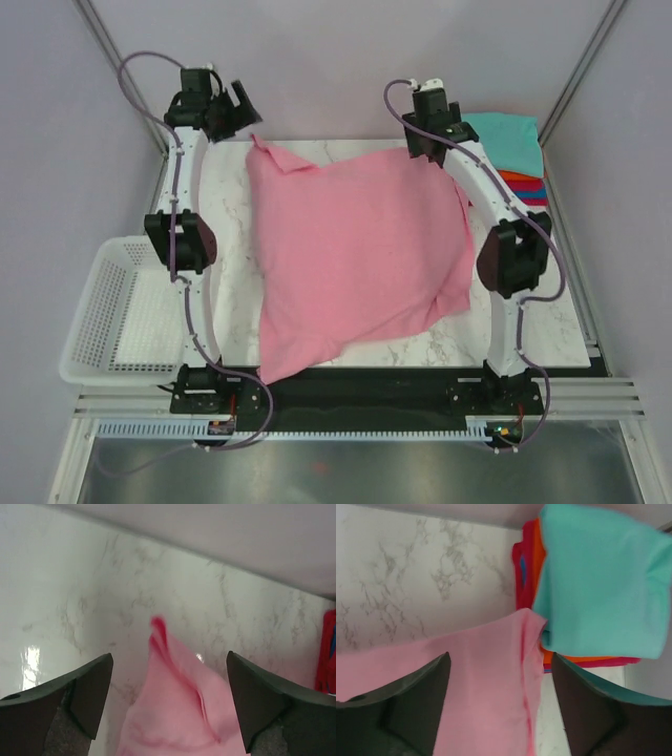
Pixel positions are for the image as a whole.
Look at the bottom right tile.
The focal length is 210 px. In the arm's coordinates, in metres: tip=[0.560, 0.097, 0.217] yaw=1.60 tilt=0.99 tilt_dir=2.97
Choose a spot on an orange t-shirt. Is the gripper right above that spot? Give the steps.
Orange t-shirt: at (539, 562)
Where the gripper would land: (466, 655)
Error right in the image ≈ 0.088 m
Error up in the image ≈ 0.129 m
Image right, in the arm's axes = (cos(yaw), sin(yaw)) = (cos(1.60), sin(1.60)) = (-0.029, 1.000)
Image up, in the arm's axes = (-sin(yaw), cos(yaw)) = (-1.000, -0.029)
Move = error right × image right + error up × image up = 0.088 × (-0.029, 1.000) + 0.129 × (-1.000, -0.029) = (-0.132, 0.084) m
Goal = tip + move = (0.560, 0.097) + (-0.132, 0.084) = (0.428, 0.181) m
Distance to move = √((-0.132)² + 0.084²) = 0.156 m
Lined up (within 0.02 m)? 0.156 ≥ 0.02, so no
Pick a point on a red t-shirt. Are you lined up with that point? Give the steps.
Red t-shirt: at (526, 554)
Where the gripper would land: (466, 655)
Error right in the image ≈ 0.080 m
Error up in the image ≈ 0.152 m
Image right, in the arm's axes = (cos(yaw), sin(yaw)) = (cos(1.60), sin(1.60)) = (-0.029, 1.000)
Image up, in the arm's axes = (-sin(yaw), cos(yaw)) = (-1.000, -0.029)
Move = error right × image right + error up × image up = 0.080 × (-0.029, 1.000) + 0.152 × (-1.000, -0.029) = (-0.154, 0.076) m
Goal = tip + move = (0.560, 0.097) + (-0.154, 0.076) = (0.406, 0.173) m
Distance to move = √((-0.154)² + 0.076²) = 0.172 m
Lined up (within 0.02 m)? 0.172 ≥ 0.02, so no
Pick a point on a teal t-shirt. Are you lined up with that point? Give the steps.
Teal t-shirt: at (599, 583)
Where the gripper would land: (466, 655)
Error right in the image ≈ 0.150 m
Error up in the image ≈ 0.092 m
Image right, in the arm's axes = (cos(yaw), sin(yaw)) = (cos(1.60), sin(1.60)) = (-0.029, 1.000)
Image up, in the arm's axes = (-sin(yaw), cos(yaw)) = (-1.000, -0.029)
Move = error right × image right + error up × image up = 0.150 × (-0.029, 1.000) + 0.092 × (-1.000, -0.029) = (-0.096, 0.147) m
Goal = tip + move = (0.560, 0.097) + (-0.096, 0.147) = (0.464, 0.244) m
Distance to move = √((-0.096)² + 0.147²) = 0.176 m
Lined up (within 0.02 m)? 0.176 ≥ 0.02, so no
